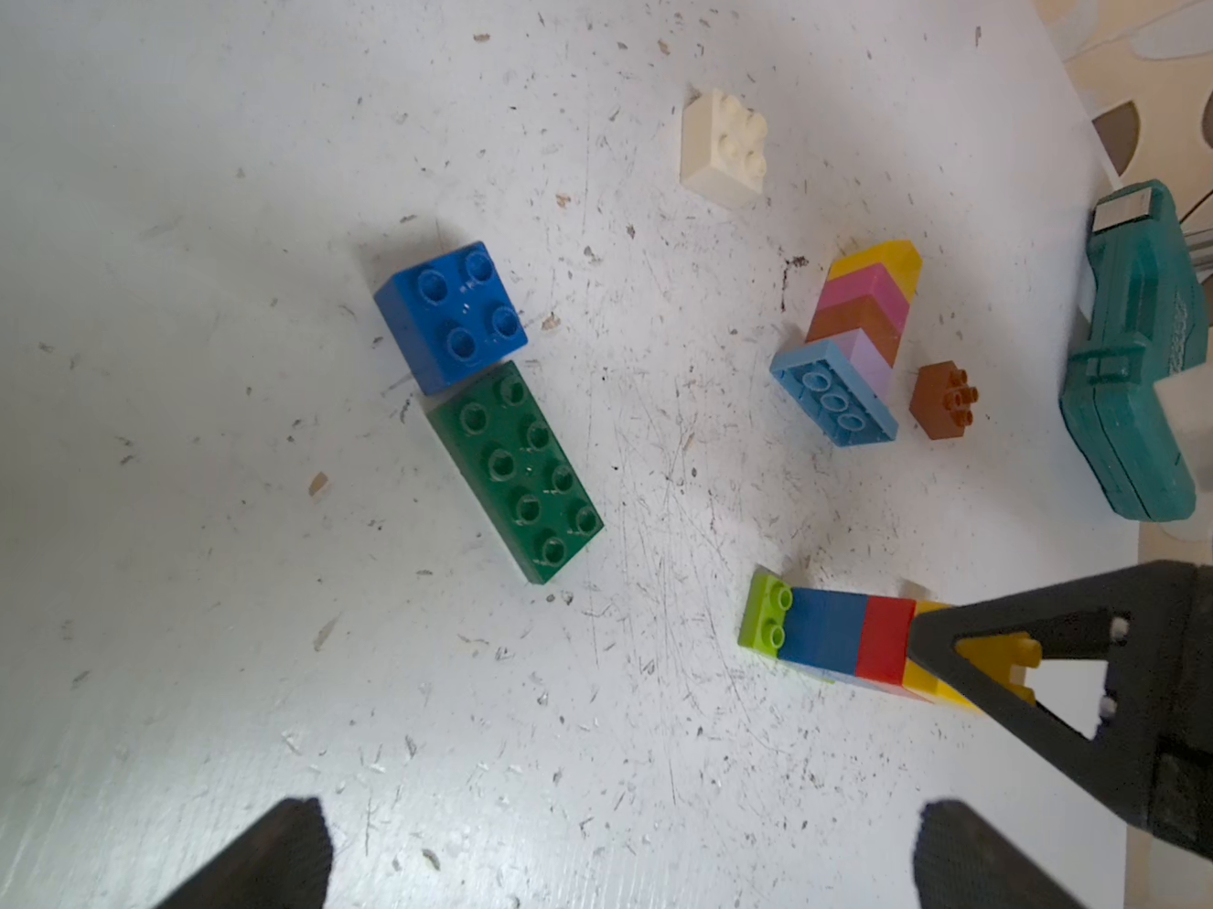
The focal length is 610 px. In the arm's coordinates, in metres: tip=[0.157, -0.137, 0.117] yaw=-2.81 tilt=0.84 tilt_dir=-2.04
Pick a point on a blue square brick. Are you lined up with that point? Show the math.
Blue square brick: at (445, 305)
Where the gripper would land if lowered vertically: (389, 693)
Gap right in the image ≈ 0.007 m
Gap up in the image ≈ 0.106 m
Image right, in the arm's axes = (cos(yaw), sin(yaw)) = (cos(-2.81), sin(-2.81)) = (-0.946, -0.326)
Image up, in the arm's axes = (-sin(yaw), cos(yaw)) = (0.326, -0.946)
Move = gap right × image right + gap up × image up = 0.007 × (-0.946, -0.326) + 0.106 × (0.326, -0.946) = (0.028, -0.103) m
Target = tip + move = (0.157, -0.137) + (0.028, -0.103) = (0.185, -0.240) m
Length of the move = √(0.028² + (-0.103)²) = 0.107 m
Lined up (within 0.02 m)? 0.107 ≥ 0.02, so no
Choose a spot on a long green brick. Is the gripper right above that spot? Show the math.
Long green brick: at (494, 431)
Where the gripper would land if lowered vertically: (389, 693)
Gap right in the image ≈ 0.027 m
Gap up in the image ≈ 0.074 m
Image right, in the arm's axes = (cos(yaw), sin(yaw)) = (cos(-2.81), sin(-2.81)) = (-0.946, -0.326)
Image up, in the arm's axes = (-sin(yaw), cos(yaw)) = (0.326, -0.946)
Move = gap right × image right + gap up × image up = 0.027 × (-0.946, -0.326) + 0.074 × (0.326, -0.946) = (-0.001, -0.079) m
Target = tip + move = (0.157, -0.137) + (-0.001, -0.079) = (0.156, -0.216) m
Length of the move = √((-0.001)² + (-0.079)²) = 0.079 m
Lined up (within 0.02 m)? 0.079 ≥ 0.02, so no
